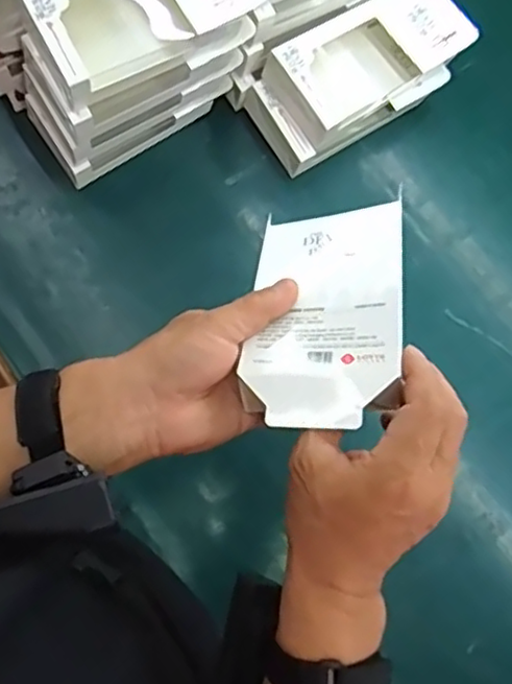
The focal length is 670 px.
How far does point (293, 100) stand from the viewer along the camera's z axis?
67.3 centimetres

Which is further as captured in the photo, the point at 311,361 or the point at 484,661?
the point at 484,661

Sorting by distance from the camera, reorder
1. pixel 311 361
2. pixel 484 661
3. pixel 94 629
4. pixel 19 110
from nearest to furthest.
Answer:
pixel 94 629
pixel 311 361
pixel 484 661
pixel 19 110

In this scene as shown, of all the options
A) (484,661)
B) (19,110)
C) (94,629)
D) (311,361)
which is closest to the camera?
(94,629)

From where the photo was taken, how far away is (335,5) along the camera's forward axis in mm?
662

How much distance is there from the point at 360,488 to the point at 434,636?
338mm

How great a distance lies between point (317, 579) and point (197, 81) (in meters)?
0.47

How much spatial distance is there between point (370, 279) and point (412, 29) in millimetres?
381

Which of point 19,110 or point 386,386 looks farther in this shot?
point 19,110

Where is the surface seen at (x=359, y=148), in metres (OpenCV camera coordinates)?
(0.110, -0.209, 0.737)

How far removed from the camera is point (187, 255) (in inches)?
27.80

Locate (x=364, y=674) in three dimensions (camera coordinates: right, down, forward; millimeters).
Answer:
(57, 177, 363)

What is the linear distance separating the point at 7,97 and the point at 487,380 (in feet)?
1.83

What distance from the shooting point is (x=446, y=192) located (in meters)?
0.73

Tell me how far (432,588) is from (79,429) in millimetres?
393

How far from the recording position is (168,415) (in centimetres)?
38.9

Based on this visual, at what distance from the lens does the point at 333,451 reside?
1.228 feet

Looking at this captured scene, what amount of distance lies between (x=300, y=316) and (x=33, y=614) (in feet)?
0.74

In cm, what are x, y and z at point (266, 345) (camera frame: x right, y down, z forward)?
(0.6, 0.2, 41.3)

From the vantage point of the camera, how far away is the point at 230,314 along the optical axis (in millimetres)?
405

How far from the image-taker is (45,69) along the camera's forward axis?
58.6 centimetres

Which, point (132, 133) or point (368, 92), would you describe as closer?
point (132, 133)

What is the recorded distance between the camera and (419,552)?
2.050 ft
